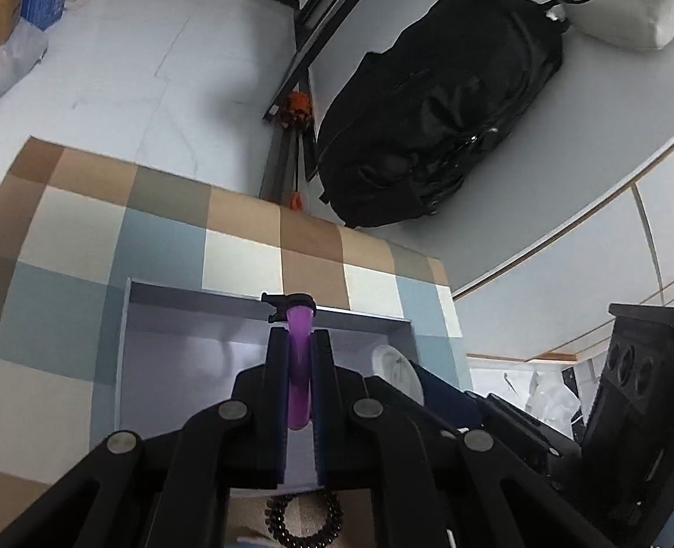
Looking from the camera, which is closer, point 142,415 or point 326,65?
point 142,415

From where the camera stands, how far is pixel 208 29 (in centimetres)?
116.9

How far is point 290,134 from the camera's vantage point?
3.424ft

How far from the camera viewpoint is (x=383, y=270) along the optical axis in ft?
1.147

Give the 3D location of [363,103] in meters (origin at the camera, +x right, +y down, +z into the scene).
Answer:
(0.048, -0.269, 0.521)

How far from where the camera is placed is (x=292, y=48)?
148.8 cm

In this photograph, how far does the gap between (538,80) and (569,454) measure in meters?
0.441

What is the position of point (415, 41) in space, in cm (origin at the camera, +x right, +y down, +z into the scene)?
(12.8, -34.3, 44.3)

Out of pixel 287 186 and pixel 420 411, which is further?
pixel 287 186

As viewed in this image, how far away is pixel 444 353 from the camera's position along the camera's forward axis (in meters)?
0.346

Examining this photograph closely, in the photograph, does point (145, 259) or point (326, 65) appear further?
point (326, 65)

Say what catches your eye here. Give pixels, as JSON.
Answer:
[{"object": "purple bangle", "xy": [300, 369]}]

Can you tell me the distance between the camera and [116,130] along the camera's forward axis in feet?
2.325

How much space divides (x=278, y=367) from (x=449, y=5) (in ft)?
1.835

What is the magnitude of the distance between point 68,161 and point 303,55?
34.72 inches

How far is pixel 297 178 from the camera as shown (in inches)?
39.04

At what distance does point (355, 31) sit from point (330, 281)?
1083mm

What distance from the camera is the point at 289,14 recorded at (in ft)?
5.785
